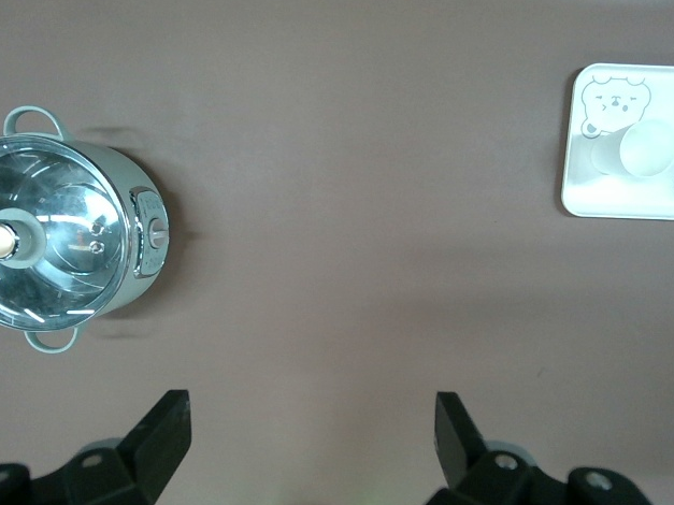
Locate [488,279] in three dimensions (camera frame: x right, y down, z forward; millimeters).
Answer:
(236, 43, 647)

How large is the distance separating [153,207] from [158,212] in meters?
0.01

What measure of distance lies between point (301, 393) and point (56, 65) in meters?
0.62

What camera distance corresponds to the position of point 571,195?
2.049 feet

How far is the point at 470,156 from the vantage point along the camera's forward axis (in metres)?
0.62

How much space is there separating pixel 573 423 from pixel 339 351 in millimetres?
407

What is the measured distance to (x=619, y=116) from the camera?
2.015ft

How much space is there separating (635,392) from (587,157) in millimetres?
392

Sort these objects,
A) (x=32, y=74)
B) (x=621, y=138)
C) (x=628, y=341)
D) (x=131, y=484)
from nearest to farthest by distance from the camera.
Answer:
(x=131, y=484) → (x=621, y=138) → (x=32, y=74) → (x=628, y=341)

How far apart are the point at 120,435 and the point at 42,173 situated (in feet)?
1.42

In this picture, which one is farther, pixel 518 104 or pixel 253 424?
pixel 253 424

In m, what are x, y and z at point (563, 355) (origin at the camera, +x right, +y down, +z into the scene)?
(0.365, 0.165, 0.662)

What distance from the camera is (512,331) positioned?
2.156ft

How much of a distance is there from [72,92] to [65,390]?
0.47 metres

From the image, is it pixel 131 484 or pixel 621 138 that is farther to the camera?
pixel 621 138

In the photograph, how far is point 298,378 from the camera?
0.67 m

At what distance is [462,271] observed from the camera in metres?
0.65

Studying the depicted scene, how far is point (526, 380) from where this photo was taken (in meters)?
0.67

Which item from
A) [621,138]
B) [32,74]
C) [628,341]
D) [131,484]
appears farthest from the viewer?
[628,341]

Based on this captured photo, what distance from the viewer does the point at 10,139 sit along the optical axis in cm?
48.5

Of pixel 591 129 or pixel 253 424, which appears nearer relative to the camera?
pixel 591 129

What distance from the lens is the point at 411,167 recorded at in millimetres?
626

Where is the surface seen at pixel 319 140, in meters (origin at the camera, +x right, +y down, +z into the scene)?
(-0.026, -0.167, 0.622)
